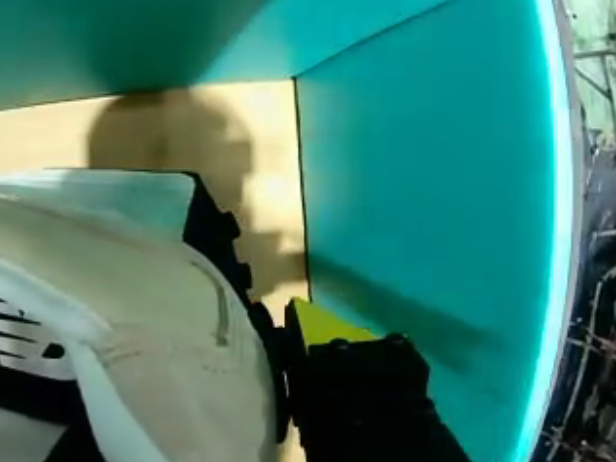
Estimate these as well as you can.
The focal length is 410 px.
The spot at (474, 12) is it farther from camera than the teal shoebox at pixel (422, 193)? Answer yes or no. No
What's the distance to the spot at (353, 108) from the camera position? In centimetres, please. 13.8cm
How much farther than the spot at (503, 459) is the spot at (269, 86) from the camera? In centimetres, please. 8.5cm
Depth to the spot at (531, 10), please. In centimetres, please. 6.5cm
